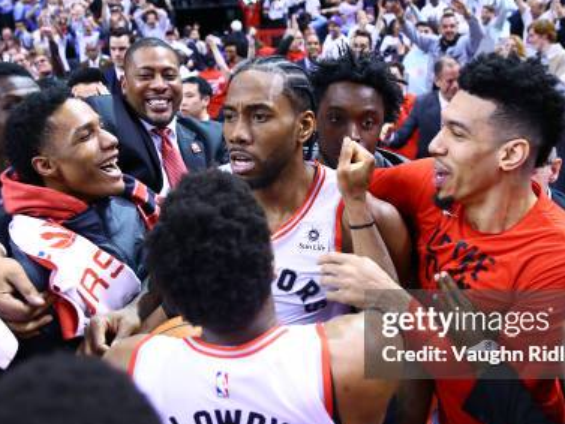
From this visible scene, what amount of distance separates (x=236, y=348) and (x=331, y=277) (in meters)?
0.47

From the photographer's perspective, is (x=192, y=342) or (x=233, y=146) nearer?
(x=192, y=342)

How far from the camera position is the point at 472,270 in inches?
89.8

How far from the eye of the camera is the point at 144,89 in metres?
4.04

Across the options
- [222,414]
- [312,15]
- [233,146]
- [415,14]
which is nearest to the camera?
[222,414]

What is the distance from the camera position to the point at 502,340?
205 centimetres

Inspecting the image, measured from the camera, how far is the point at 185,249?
1604 millimetres

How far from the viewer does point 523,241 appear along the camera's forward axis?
2235 mm

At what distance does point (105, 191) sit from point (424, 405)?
1.33m

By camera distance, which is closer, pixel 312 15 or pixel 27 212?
pixel 27 212

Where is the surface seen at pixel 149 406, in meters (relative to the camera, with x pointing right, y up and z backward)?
(-0.16, -0.23, -0.84)

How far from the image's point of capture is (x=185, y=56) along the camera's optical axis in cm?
1083

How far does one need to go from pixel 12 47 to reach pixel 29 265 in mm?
13070

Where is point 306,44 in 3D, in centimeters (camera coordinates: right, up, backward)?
(35, 248, -1060)

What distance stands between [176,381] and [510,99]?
156 centimetres

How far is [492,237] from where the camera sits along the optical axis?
2.33m

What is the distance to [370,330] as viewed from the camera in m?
1.69

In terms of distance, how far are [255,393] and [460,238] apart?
1117mm

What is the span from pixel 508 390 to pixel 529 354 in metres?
0.21

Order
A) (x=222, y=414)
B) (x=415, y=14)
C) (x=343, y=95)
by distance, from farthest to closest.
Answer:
(x=415, y=14), (x=343, y=95), (x=222, y=414)

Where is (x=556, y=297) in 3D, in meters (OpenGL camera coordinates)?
(0.79, -0.25, -2.06)

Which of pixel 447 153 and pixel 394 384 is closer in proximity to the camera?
pixel 394 384

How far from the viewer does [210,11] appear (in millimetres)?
20405
